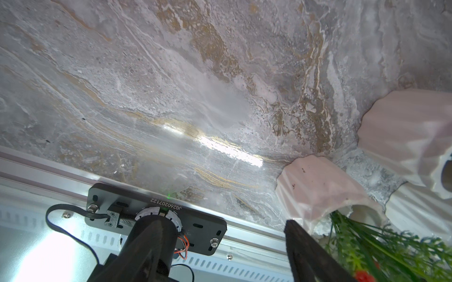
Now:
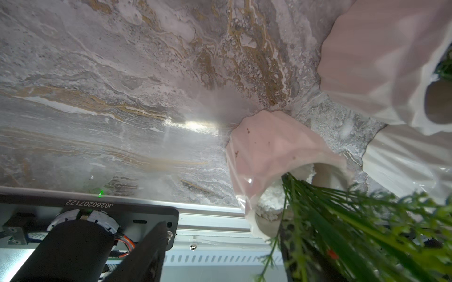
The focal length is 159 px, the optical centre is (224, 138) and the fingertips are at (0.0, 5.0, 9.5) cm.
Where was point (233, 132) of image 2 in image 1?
[287, 167]
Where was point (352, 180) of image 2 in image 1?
[383, 221]
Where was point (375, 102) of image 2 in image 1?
[404, 168]
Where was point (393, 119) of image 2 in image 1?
[417, 182]
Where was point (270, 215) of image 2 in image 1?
[314, 238]
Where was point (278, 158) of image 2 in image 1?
[333, 196]
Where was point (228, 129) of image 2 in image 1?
[282, 165]
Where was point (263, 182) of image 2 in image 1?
[322, 212]
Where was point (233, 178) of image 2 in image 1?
[288, 204]
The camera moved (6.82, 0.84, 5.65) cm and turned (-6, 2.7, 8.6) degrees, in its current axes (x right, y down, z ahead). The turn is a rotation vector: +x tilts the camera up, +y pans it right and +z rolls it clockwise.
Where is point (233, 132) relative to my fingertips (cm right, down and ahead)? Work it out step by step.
Same point in image 1: (287, 167)
Lens distortion: small
With the camera's turn undone = (287, 167) rotated by (6, -2.7, -8.6) degrees = (280, 141)
Disparity in x = 280 - 233 = 47 px
Pixels from centre = 280 - 224 = 56 px
Depth = (focal length * move right - pixels from centre * move ahead) / disparity = (159 * 6.82 - 56 * 5.65) / 47 = (1084.38 - 316.4) / 47 = 767.98 / 47 = 16.3 cm
Right of the camera = (x - centre x) * depth / focal length = (233 - 224) * 16.3 / 159 = 0.9 cm
Down from the camera = (y - centre y) * depth / focal length = (132 - 138) * 16.3 / 159 = -0.6 cm
From the fingertips = (right, down, depth) - fingertips = (0.9, -0.6, 16.3) - (0.0, 5.0, 9.5) = (0.9, -5.6, 6.8) cm
Between the fingers? no
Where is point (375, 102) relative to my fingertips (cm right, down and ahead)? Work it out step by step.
Same point in image 1: (404, 168)
Lens distortion: small, but non-square pixels can throw off triangulation
Depth by eye ≈ 11.3 cm
Right of the camera ≈ 10.8 cm
Down from the camera ≈ -2.4 cm
From the fingertips = (right, down, depth) - fingertips = (10.8, -2.4, 11.3) - (0.0, 5.0, 9.5) = (10.8, -7.4, 1.8) cm
Between the fingers? no
